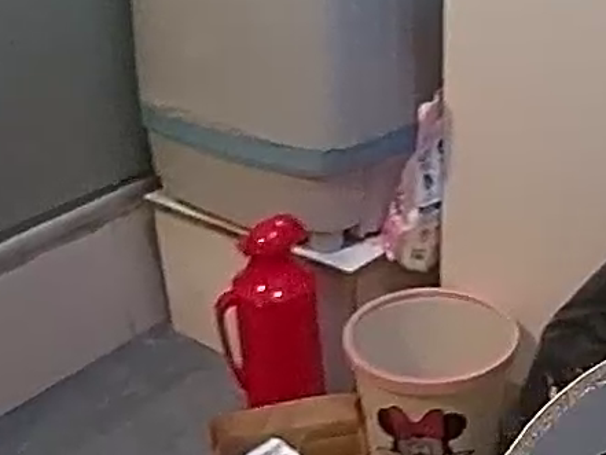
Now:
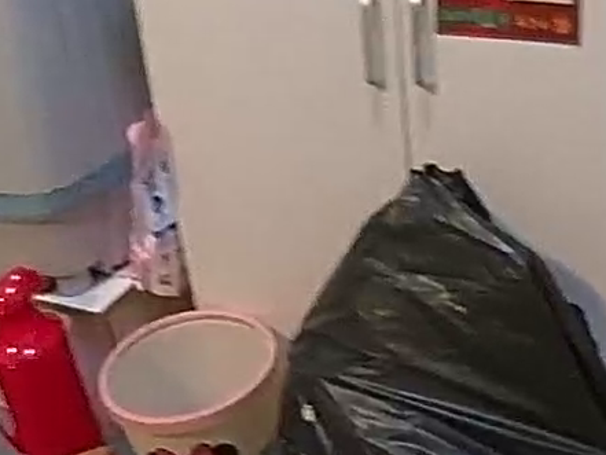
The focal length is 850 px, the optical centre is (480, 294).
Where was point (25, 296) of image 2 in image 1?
[285, 242]
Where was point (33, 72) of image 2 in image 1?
[335, 36]
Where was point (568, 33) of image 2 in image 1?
out of view
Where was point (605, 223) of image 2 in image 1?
out of view
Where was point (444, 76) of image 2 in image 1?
out of view
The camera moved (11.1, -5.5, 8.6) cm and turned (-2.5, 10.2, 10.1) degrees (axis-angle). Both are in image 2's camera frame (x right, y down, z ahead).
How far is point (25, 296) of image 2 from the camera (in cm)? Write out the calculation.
In image 1: (285, 242)
Lens distortion: too large to triangulate
Depth ≈ 95.2 cm
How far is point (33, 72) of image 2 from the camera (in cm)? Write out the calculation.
In image 1: (335, 36)
Lens distortion: too large to triangulate
Depth ≈ 90.0 cm
